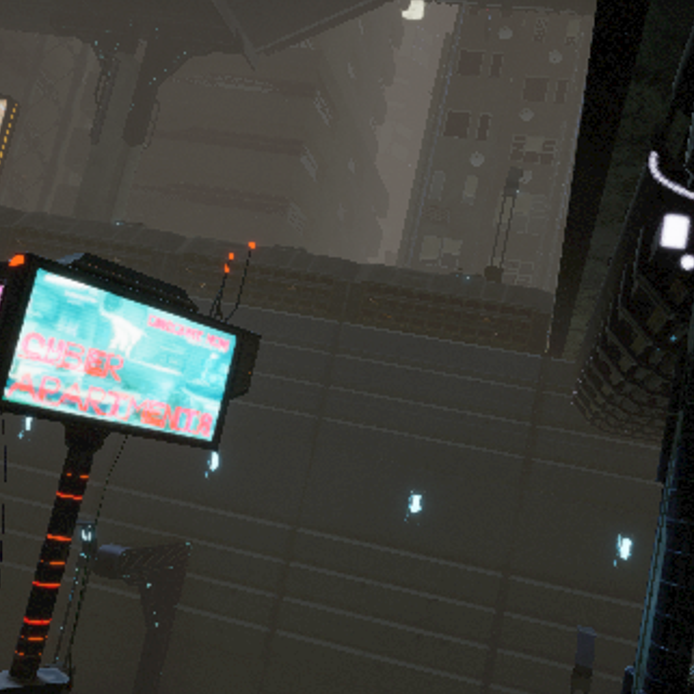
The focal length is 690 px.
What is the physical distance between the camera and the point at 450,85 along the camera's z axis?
31940 mm

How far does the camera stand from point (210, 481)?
67.2ft

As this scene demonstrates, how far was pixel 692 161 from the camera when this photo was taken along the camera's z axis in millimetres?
4857

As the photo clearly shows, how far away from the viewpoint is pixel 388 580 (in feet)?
60.4

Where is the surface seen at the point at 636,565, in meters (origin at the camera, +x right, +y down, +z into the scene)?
(7.59, 5.72, 16.96)

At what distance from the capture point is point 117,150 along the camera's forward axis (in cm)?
2793

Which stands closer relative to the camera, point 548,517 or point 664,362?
point 664,362

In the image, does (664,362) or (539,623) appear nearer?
(664,362)

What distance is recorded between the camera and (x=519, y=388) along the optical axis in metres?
18.6

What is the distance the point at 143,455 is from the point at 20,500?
3989 mm

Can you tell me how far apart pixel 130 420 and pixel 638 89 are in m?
6.26

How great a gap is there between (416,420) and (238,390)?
11.0 metres

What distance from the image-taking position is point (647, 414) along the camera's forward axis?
1303 cm

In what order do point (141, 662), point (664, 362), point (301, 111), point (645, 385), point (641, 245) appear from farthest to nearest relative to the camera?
1. point (301, 111)
2. point (141, 662)
3. point (645, 385)
4. point (664, 362)
5. point (641, 245)

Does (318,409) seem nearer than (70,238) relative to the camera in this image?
Yes

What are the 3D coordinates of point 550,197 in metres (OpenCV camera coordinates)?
(9.17, -6.60, 30.55)

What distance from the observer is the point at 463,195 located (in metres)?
30.7

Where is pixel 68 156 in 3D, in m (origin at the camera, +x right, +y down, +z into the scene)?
(-13.66, -9.34, 37.32)

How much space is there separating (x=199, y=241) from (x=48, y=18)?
48.2 ft

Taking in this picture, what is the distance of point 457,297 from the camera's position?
20.1 m

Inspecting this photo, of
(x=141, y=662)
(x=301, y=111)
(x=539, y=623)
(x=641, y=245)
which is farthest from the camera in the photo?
(x=301, y=111)

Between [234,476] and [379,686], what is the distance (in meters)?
7.08

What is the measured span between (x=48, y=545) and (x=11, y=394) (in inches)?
74.6
